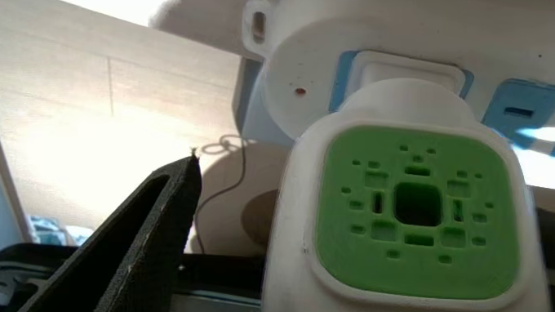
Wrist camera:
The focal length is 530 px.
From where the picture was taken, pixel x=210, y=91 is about 118 centimetres away.
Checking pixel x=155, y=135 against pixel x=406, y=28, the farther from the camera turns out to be pixel x=155, y=135.
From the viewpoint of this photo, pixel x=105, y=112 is 128 centimetres away.
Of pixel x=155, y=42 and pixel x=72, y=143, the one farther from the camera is pixel x=72, y=143.
